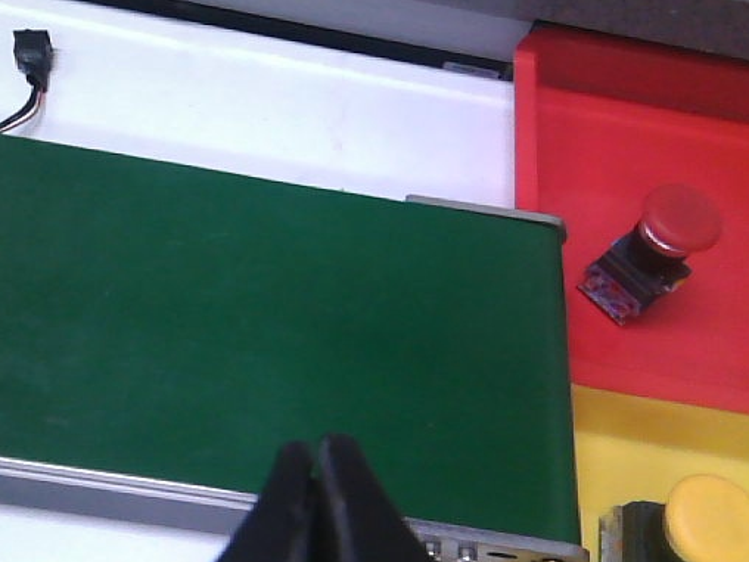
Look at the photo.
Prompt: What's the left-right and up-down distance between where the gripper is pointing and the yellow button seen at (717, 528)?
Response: 14.7 centimeters to the right, 10.6 centimeters down

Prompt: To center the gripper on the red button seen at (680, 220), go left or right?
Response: right

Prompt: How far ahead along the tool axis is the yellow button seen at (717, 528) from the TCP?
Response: 13.0 centimeters

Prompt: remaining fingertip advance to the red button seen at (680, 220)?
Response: 24.2 centimeters

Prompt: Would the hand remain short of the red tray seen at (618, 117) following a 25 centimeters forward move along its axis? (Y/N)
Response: Y

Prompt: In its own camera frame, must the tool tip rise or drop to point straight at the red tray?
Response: up

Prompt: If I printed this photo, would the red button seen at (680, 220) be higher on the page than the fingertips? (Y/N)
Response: Y

